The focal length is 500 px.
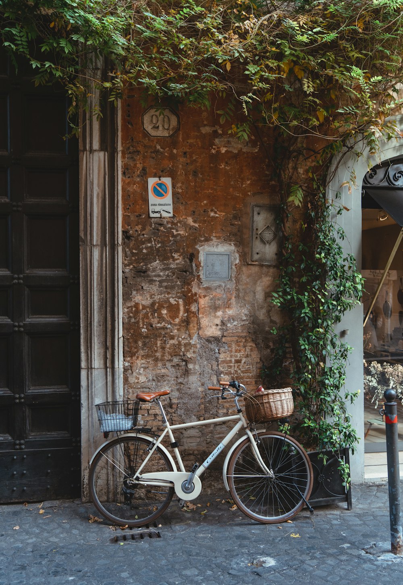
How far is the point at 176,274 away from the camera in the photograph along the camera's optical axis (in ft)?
15.6

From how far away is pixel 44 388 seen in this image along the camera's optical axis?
4.62 meters

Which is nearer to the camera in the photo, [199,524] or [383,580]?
[383,580]

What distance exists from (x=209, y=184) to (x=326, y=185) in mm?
1158

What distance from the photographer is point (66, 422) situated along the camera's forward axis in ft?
15.3

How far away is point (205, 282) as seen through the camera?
4.84 metres

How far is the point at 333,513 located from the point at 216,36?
415cm

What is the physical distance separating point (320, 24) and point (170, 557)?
14.6 ft

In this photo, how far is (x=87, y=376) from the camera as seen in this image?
4.55 metres

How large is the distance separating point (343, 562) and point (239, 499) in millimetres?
1032

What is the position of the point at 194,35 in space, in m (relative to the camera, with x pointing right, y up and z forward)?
(-0.06, 2.30, 4.50)

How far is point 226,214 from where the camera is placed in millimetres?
4863

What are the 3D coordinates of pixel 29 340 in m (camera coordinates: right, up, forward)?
(-1.57, -0.44, 4.59)

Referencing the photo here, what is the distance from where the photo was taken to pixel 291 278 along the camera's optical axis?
4949 mm

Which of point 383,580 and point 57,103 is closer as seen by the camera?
point 383,580

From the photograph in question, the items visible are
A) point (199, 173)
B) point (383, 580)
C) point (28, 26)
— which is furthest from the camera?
point (199, 173)

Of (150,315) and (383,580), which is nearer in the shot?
(383,580)

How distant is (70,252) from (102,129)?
45.5 inches

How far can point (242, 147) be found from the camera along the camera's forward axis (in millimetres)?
4863

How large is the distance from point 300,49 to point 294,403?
319cm

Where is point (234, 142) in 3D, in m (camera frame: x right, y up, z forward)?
(0.32, 1.44, 4.84)

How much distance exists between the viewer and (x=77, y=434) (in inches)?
183

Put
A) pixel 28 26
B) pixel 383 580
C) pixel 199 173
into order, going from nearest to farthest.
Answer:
pixel 383 580, pixel 28 26, pixel 199 173
